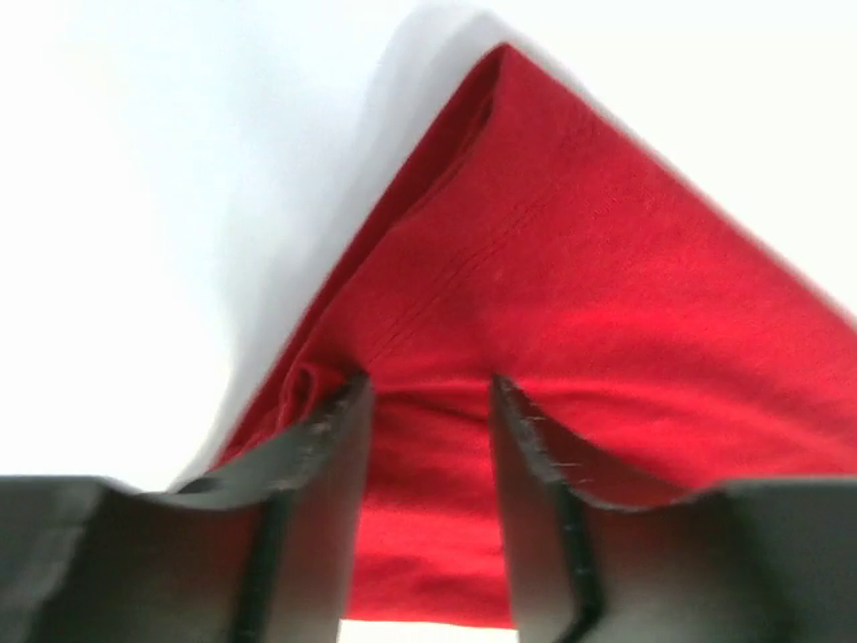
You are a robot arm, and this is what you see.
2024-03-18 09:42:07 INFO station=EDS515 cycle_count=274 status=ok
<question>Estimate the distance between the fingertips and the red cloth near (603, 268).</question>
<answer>0.059 m</answer>
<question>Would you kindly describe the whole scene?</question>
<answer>A piece of red fabric with folded edges and a visible seam lies on a plain white surface. Two dark gripper fingers reach in from the bottom of the view, over the fabric.</answer>
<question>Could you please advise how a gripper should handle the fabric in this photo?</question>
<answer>Pinch a fold of the fabric gently between both fingers and lift it slowly so it doesn't slip or snag.</answer>
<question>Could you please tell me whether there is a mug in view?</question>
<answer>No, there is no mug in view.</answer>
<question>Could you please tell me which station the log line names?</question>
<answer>Station EDS515</answer>
